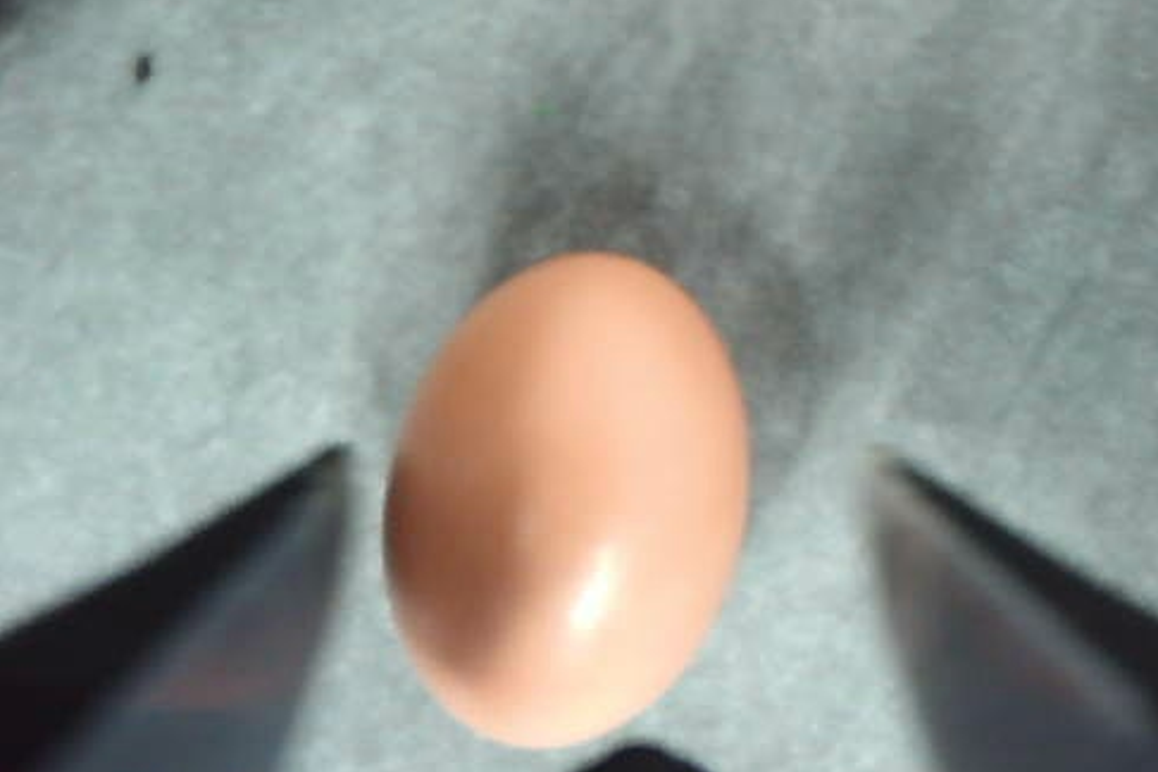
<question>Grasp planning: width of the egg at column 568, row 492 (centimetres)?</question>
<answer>4.1</answer>
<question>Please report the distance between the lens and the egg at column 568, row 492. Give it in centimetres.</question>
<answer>11.5</answer>
